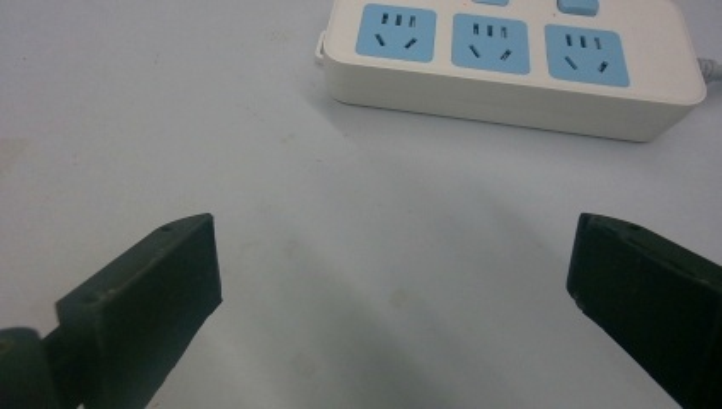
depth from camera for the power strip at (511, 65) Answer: 6.3 inches
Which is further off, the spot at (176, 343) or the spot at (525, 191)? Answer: The spot at (525, 191)
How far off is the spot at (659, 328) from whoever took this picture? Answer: 2.8 inches
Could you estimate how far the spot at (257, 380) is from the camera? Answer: 5.2 inches
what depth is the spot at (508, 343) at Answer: 5.5 inches
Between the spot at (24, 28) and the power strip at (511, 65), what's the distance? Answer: 10.1 inches
